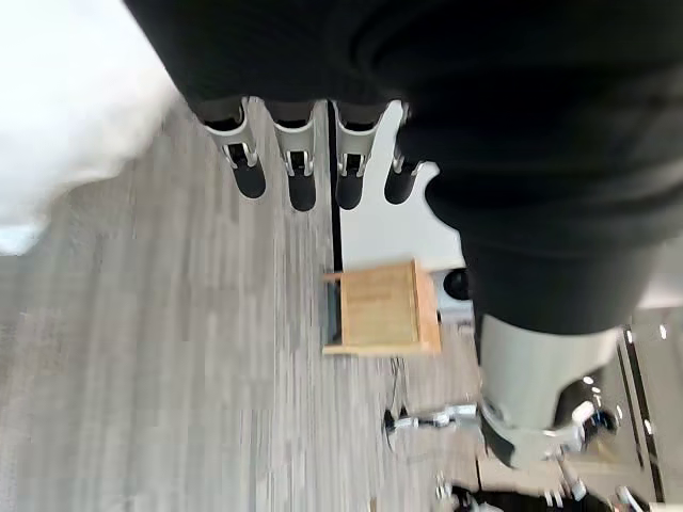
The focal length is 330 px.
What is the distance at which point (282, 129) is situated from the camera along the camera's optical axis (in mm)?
134

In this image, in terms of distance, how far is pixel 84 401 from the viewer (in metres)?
0.60

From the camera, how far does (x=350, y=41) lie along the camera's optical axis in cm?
5.9

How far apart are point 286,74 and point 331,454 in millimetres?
1428

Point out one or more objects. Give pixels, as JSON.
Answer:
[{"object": "white cover", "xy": [64, 95]}]

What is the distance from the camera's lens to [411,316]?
1255 millimetres

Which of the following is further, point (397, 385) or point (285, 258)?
point (397, 385)

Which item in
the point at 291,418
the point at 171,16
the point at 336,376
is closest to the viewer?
the point at 171,16

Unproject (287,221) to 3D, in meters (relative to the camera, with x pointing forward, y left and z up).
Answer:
(1.267, 0.233, 0.205)

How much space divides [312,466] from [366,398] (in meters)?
0.52

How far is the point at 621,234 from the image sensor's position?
0.07 m

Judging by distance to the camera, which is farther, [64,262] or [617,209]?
[64,262]

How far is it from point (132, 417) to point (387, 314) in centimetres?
86.3

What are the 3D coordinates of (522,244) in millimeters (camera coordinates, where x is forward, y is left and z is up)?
(72, -37, 6)

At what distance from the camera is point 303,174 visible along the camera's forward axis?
0.521 ft

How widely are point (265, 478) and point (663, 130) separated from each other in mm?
1136

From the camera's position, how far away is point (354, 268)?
1543 millimetres

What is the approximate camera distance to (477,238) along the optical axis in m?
0.08
